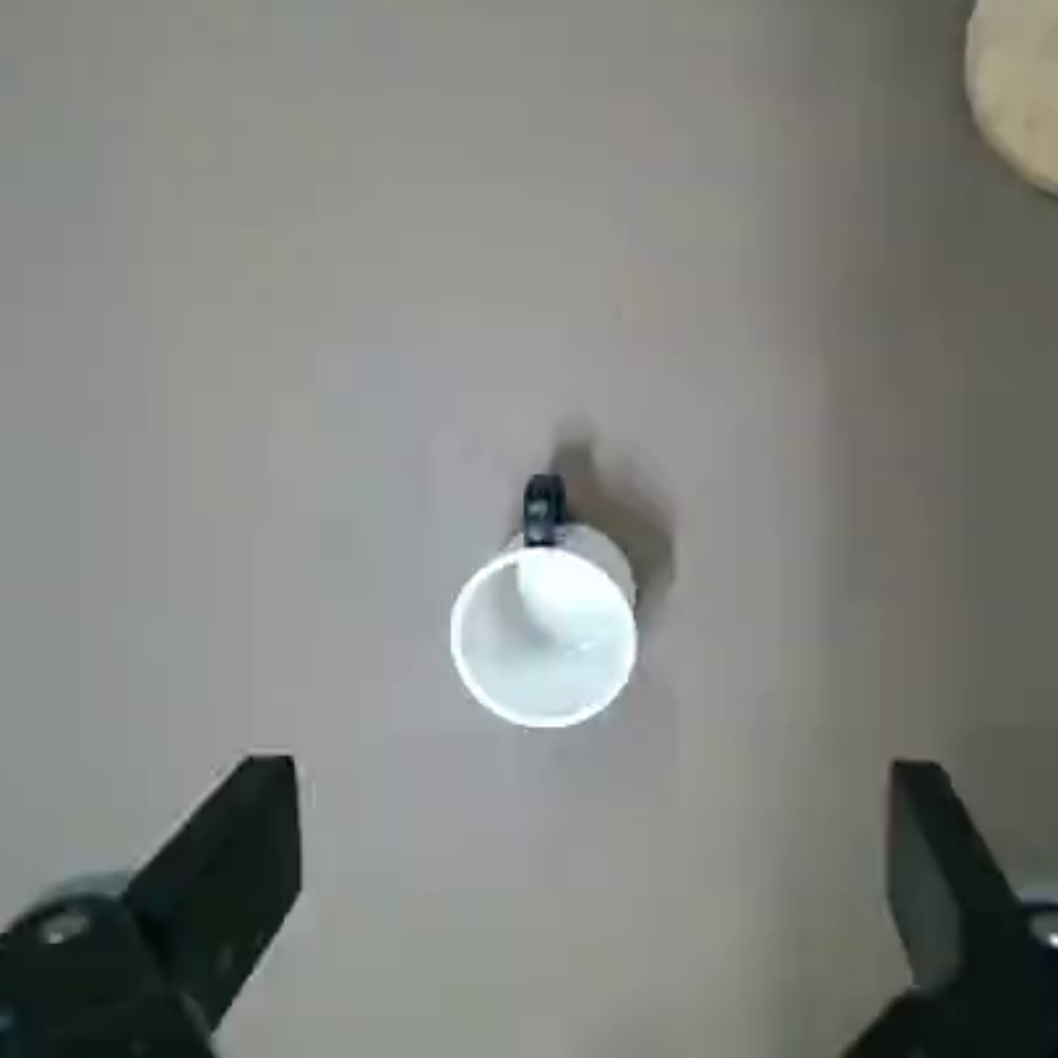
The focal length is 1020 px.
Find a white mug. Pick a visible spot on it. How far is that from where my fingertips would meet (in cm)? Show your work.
Where the fingertips would meet: pixel (599, 775), depth ≈ 15.6 cm
White mug: pixel (548, 616), depth ≈ 60.4 cm
Ahead = object depth - fingertip depth = 60.4 - 15.6 = 44.8 cm
Right of the fingertips ≈ -5.4 cm
Down from the fingertips ≈ 5.0 cm
Total distance = sqrt(ahead^2 + right^2 + down^2) = sqrt(44.8^2 + (-5.4)^2 + 5.0^2) = 45.4 cm
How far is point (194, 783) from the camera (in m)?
0.627
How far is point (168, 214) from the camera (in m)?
0.575
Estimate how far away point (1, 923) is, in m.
0.644
